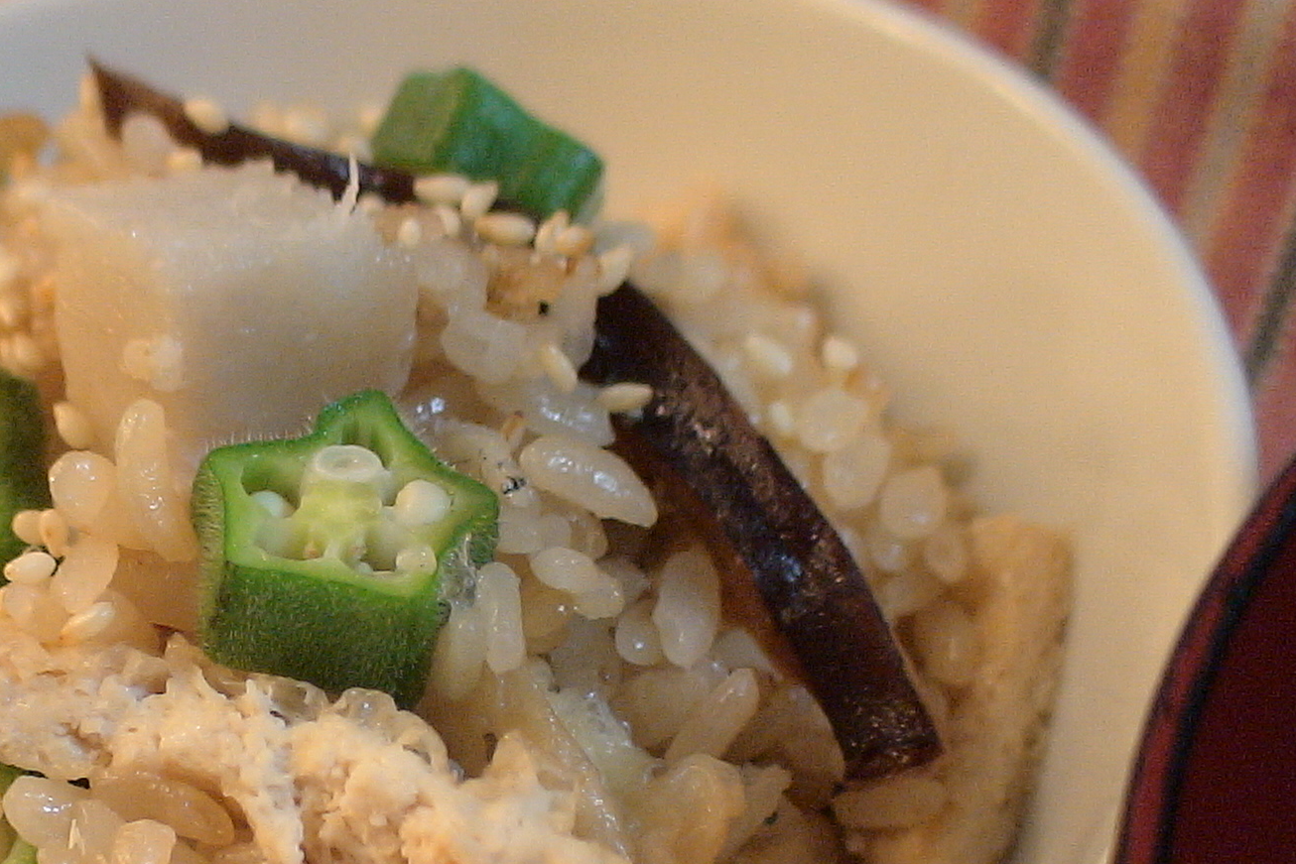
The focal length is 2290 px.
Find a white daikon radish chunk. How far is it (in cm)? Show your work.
Pixel: (224, 301)
Edges: (56, 285), (412, 320)
Size in pixels = sqrt((412 - 56)^2 + (320 - 285)^2) = 358 px
True size ≈ 2.1 cm
Depth = focal length * true size / size in pixels = 2290 * 2.1 / 358 = 13.4 cm
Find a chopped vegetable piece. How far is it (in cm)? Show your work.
Pixel: (766, 533)
Edges: (606, 297), (918, 765)
Size in pixels = sqrt((918 - 606)^2 + (765 - 297)^2) = 562 px
True size ≈ 3.4 cm
Depth = focal length * true size / size in pixels = 2290 * 3.4 / 562 = 13.9 cm
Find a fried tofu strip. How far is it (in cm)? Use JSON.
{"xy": [326, 801], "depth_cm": 12.1}
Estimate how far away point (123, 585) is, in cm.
13.3
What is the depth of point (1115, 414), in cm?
14.4
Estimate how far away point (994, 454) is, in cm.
15.6
